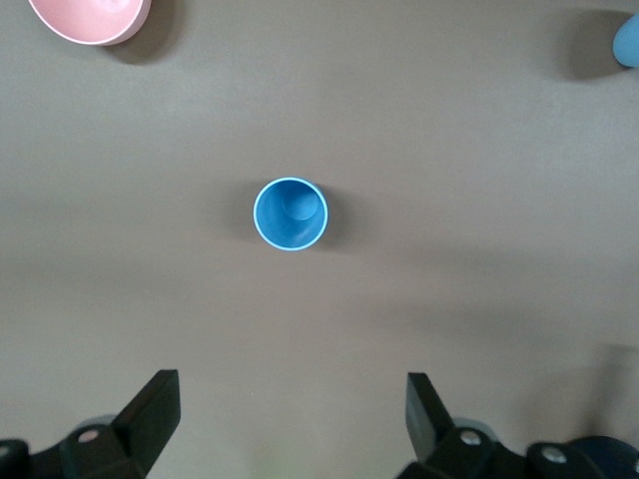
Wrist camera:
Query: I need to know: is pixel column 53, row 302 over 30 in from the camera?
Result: No.
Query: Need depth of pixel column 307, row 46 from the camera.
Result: 46.6 cm.
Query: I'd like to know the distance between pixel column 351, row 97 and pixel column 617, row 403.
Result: 58.4 cm.
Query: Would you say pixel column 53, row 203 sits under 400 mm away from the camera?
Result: No.
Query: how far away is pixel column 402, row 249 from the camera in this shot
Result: 52.2 cm.
